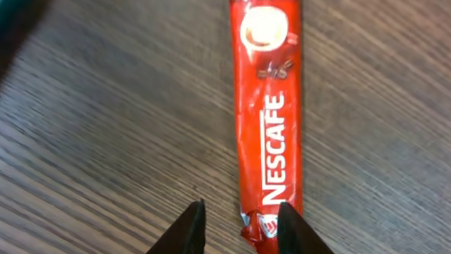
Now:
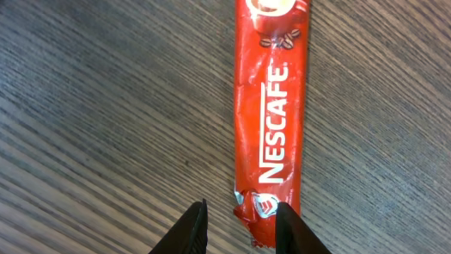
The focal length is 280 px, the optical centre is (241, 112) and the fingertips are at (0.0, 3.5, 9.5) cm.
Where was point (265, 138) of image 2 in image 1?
[266, 161]
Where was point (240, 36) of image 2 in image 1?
[237, 69]
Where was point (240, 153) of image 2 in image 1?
[244, 176]
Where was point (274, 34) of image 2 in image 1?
[269, 66]
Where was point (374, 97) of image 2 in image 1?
[368, 117]
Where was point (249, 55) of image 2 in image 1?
[247, 86]
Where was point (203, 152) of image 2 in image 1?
[209, 177]
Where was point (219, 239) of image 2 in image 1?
out of view
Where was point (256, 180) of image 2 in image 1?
[260, 201]
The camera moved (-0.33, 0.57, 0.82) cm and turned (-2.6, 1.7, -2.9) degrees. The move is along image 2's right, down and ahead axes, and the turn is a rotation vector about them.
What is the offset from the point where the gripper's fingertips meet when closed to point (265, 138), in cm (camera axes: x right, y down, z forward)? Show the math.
Same point in image 1: (266, 161)
Lens distortion: small
Corrected for the turn = (266, 161) rotated by (2.6, -1.7, 2.9) degrees = (255, 149)
Shift in y = 149 - 138 = 11 px
Pixels from centre = 149 - 112 = 37 px
Depth = (focal length · move down - pixels from centre · move ahead) / shift = (280 · 0.57 - 37 · 0.82) / 11 = (159.6 - 30.34) / 11 = 129.26 / 11 = 11.8 cm
Right of the camera = (x - centre x) · depth / focal length = (265 - 241) · 11.8 / 280 = 1.0 cm
Down from the camera = (y - centre y) · depth / focal length = (138 - 112) · 11.8 / 280 = 1.1 cm
Offset = (right, down, depth) - fingertips = (1.0, 1.1, 11.8) - (0.0, 3.5, 9.5) = (1.0, -2.4, 2.3) cm
If I closed now, would that point be between the fingertips? no
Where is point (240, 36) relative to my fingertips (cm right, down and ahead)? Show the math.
Same point in image 1: (237, 69)
Lens distortion: small
Corrected for the turn = (237, 69) rotated by (2.6, -1.7, 2.9) degrees = (231, 56)
Shift in y = 56 - 36 = 20 px
Pixels from centre = 56 - 112 = -56 px
Depth = (focal length · move down - pixels from centre · move ahead) / shift = (280 · 0.57 - (-56) · 0.82) / 20 = (159.6 - (-45.92)) / 20 = 205.52 / 20 = 10.3 cm
Right of the camera = (x - centre x) · depth / focal length = (240 - 241) · 10.3 / 280 = 0.0 cm
Down from the camera = (y - centre y) · depth / focal length = (36 - 112) · 10.3 / 280 = -2.8 cm
Offset = (right, down, depth) - fingertips = (0.0, -2.8, 10.3) - (0.0, 3.5, 9.5) = (0.0, -6.3, 0.8) cm
If I closed now, would that point be between the fingertips? no
